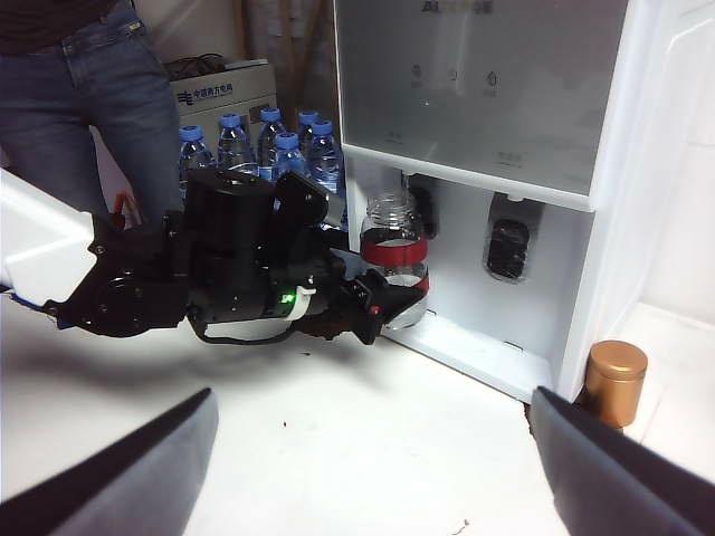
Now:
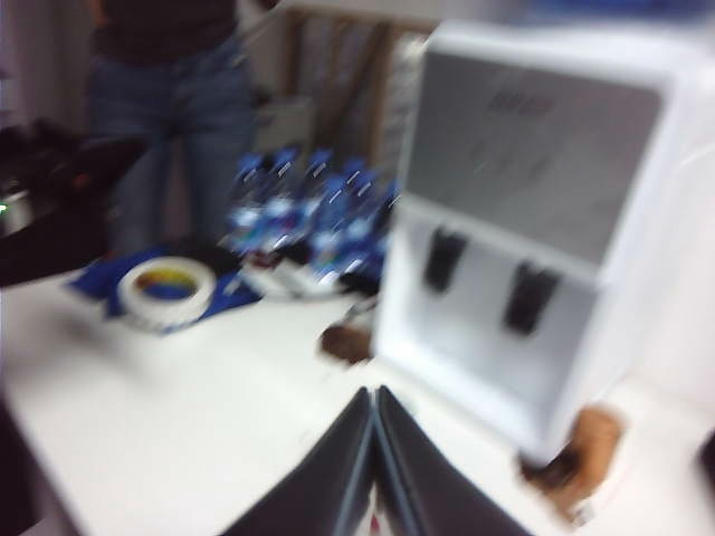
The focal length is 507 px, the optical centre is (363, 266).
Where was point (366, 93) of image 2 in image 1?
[325, 39]
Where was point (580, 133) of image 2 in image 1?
[537, 22]
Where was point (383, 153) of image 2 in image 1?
hidden
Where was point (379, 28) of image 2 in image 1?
out of view
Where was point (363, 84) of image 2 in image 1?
[319, 30]
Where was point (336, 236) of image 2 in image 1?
hidden
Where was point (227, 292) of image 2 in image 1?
hidden
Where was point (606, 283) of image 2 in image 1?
[597, 206]
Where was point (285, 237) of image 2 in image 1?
hidden
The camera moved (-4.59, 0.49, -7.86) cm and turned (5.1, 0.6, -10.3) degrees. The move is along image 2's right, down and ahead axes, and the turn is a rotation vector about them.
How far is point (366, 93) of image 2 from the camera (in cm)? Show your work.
In image 1: (325, 39)
Lens distortion: small
Without the rotation = (325, 39) rotated by (-5.1, -0.6, 10.3) degrees = (357, 87)
Shift in x = 357 - 366 = -9 px, too small to triangulate
Depth by eye ~ 243.6 cm
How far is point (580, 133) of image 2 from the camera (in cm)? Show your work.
In image 1: (537, 22)
Lens distortion: small
Without the rotation = (537, 22) rotated by (-5.1, -0.6, 10.3) degrees = (560, 109)
Shift in y = 109 - 133 = -24 px
Pixels from centre = 109 - 266 = -157 px
Depth = (focal length * move down - pixels from centre * move ahead) / shift = (507 * 0.49 - (-157) * (-7.86)) / (-24) = (248.43 - 1234.02) / (-24) = -985.59 / (-24) = 41.1 cm
